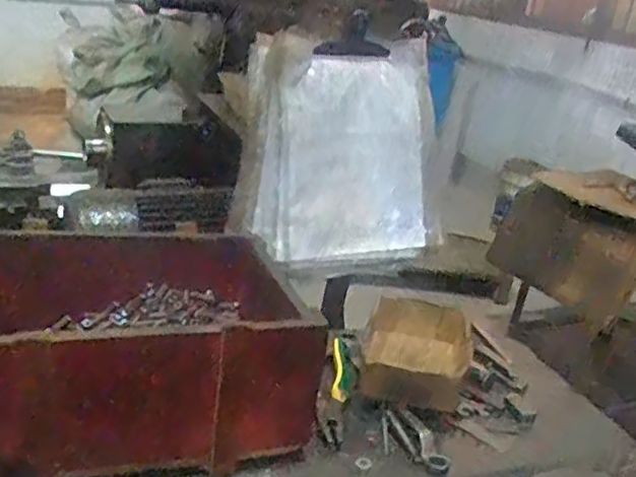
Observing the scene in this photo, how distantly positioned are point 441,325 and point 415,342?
48 millimetres

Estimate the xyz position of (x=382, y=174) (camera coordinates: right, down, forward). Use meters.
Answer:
(0.091, -0.091, 0.908)

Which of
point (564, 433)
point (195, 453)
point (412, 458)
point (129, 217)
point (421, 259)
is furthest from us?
point (421, 259)

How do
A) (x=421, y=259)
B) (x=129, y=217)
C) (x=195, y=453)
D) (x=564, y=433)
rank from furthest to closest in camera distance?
1. (x=421, y=259)
2. (x=129, y=217)
3. (x=564, y=433)
4. (x=195, y=453)

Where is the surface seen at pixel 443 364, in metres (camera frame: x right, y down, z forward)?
(0.175, 0.177, 0.899)

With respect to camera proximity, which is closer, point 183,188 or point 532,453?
point 532,453

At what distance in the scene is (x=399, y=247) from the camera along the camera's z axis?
97.2 centimetres

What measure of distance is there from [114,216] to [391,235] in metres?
0.40

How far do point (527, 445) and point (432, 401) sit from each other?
0.12 metres

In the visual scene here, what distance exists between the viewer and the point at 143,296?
30.98 inches

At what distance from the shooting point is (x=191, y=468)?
63.9 cm

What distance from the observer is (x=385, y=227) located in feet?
3.11

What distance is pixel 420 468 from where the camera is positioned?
70.0 cm

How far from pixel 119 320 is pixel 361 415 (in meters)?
0.31

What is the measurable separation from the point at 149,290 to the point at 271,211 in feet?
0.61

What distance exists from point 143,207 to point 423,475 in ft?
1.78

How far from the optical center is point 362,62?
90.6 cm

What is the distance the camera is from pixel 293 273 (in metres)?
0.91

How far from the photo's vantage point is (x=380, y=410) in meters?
0.76

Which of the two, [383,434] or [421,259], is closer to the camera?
[383,434]

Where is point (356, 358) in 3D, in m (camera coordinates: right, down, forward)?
(0.051, 0.162, 0.867)

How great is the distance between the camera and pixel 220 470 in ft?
2.13

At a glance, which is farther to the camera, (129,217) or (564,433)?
(129,217)
